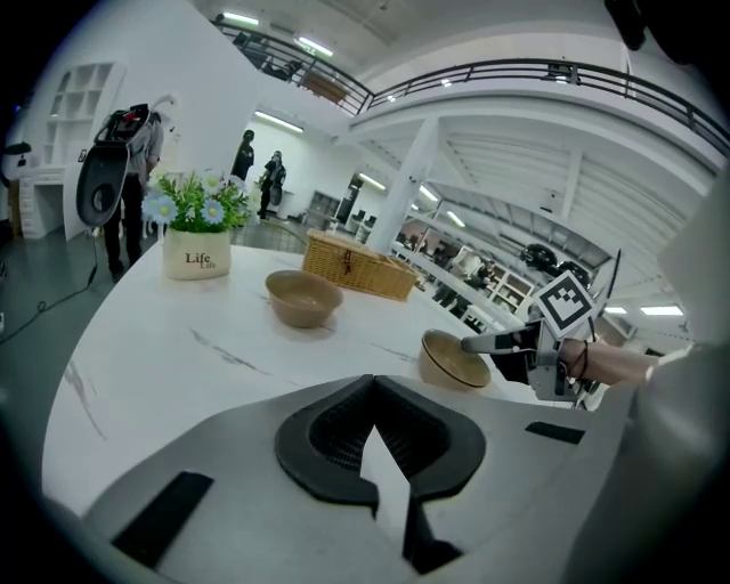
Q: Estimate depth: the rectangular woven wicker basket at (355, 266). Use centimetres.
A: 40.1 centimeters
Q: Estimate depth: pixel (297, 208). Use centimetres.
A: 399.1 centimeters
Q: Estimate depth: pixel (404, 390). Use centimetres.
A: 8.5 centimeters
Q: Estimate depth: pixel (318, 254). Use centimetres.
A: 36.7 centimeters
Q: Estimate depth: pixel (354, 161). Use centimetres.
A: 396.6 centimeters
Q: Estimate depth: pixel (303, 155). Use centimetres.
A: 336.5 centimeters
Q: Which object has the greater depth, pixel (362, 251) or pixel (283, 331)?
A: pixel (362, 251)
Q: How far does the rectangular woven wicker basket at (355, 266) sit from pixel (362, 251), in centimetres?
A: 3.8 centimeters
